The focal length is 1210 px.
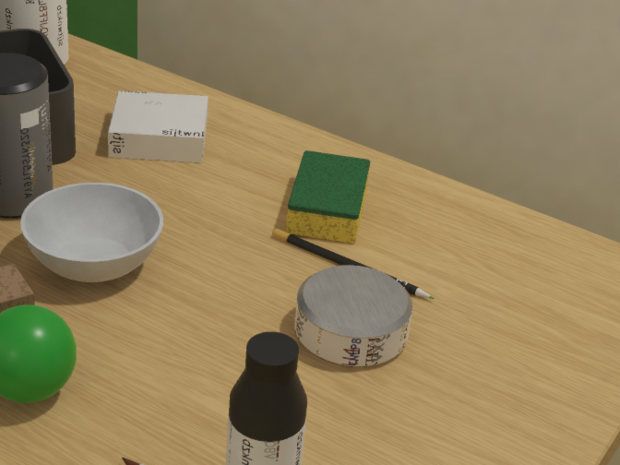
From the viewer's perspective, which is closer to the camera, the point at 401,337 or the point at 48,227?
the point at 401,337

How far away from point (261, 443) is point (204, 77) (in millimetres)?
797

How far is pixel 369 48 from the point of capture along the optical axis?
128.5cm

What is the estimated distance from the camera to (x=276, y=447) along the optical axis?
2.309 feet

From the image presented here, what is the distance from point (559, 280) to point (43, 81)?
17.36 inches

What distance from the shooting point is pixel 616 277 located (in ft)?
3.265

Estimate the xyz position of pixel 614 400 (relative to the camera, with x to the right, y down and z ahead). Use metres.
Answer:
(0.216, 0.120, 0.869)

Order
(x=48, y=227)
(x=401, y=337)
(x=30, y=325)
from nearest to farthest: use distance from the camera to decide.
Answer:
(x=30, y=325), (x=401, y=337), (x=48, y=227)

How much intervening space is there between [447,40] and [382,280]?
0.407 meters

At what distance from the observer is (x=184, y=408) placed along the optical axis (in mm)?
826

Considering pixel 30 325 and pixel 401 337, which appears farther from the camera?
pixel 401 337

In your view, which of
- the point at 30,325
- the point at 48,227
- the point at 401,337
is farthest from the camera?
the point at 48,227

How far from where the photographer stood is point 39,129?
37.84 inches

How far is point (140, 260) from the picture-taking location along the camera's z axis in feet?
3.006

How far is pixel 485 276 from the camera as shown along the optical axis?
0.982 m

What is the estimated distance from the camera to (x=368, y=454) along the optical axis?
804 mm

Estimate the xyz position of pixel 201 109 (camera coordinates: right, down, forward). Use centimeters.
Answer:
(-10.0, -11.4, 111.7)

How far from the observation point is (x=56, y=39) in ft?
3.900

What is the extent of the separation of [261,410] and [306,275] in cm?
28.1

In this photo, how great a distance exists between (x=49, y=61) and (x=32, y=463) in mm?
460

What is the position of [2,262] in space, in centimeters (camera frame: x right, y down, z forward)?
(-24.1, 2.3, 94.5)

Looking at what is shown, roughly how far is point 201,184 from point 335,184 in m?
0.123
